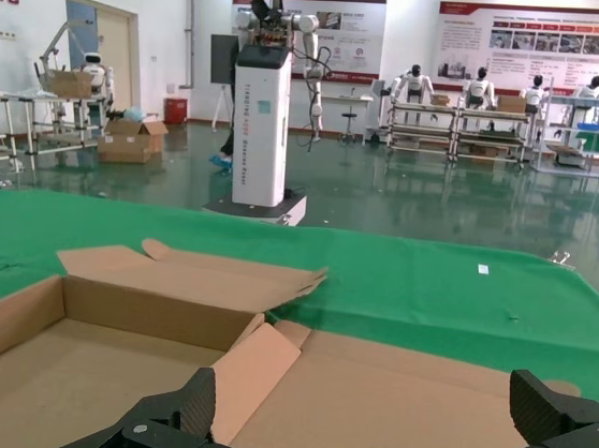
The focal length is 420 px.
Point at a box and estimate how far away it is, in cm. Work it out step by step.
Location: (129, 143)
Edges: (99, 140), (162, 140)
Size in the image = 162 − 99 = 63 px
True size ≈ 77.7 cm
Distance from the camera = focal length × true size ÷ size in the image = 420 × 77.7 ÷ 63 = 518.0 cm
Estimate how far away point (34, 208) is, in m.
0.82
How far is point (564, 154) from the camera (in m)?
5.68
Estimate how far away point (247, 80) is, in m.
2.45
